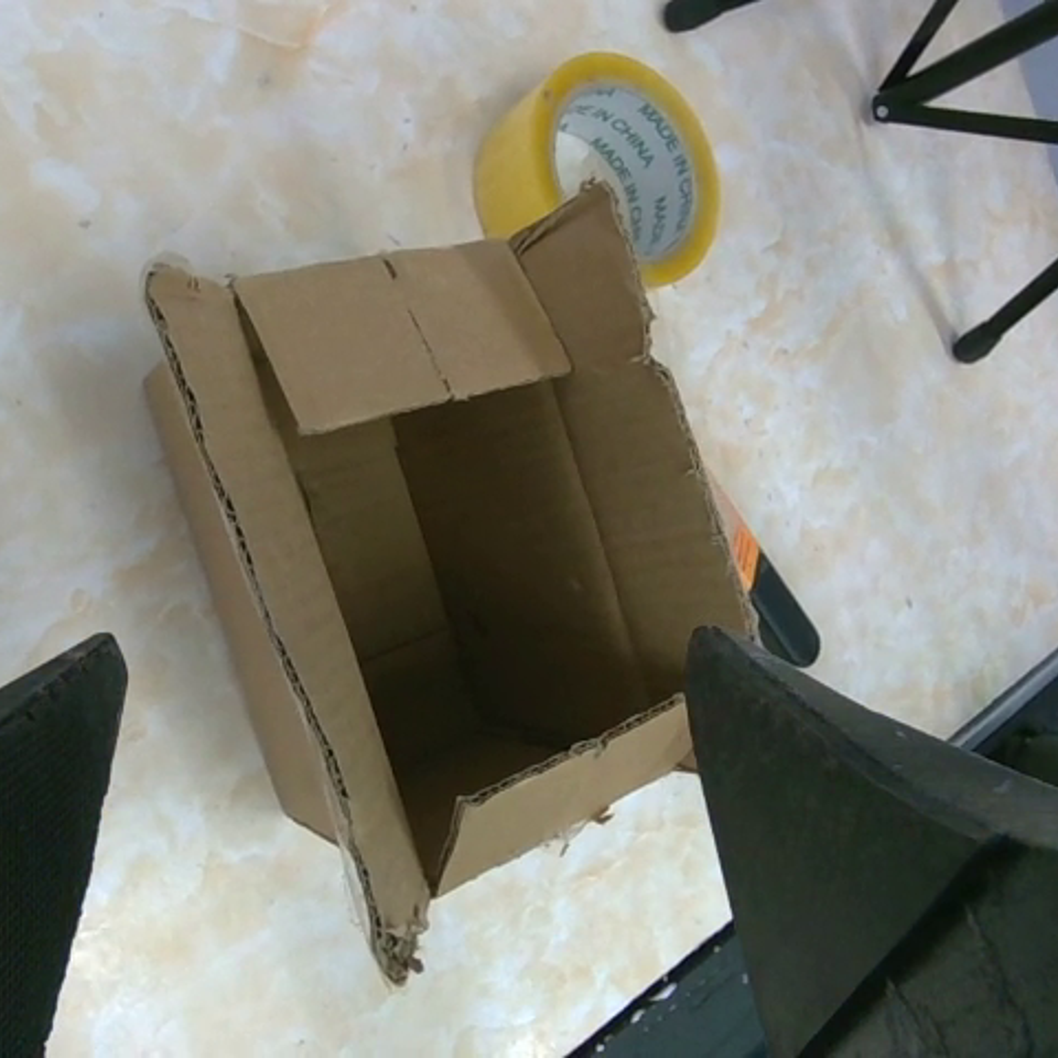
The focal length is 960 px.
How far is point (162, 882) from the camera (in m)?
0.348
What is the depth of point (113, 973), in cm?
33.7
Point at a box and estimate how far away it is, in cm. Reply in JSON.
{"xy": [452, 640], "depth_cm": 40.4}
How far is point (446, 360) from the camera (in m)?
0.267
